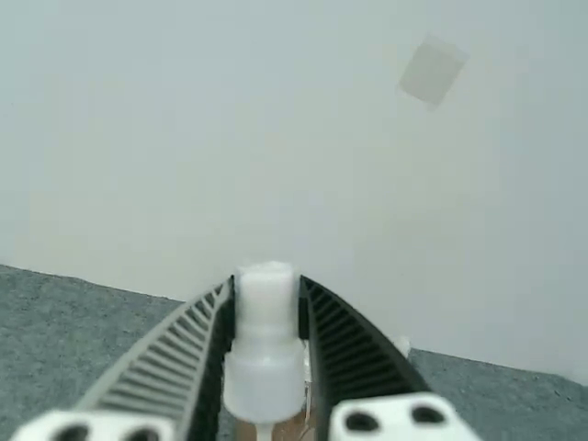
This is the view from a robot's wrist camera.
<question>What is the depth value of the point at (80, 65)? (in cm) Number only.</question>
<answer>41.2</answer>
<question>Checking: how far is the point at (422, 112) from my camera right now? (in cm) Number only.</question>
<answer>48.1</answer>
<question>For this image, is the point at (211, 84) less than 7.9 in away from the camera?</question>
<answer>Nope.</answer>
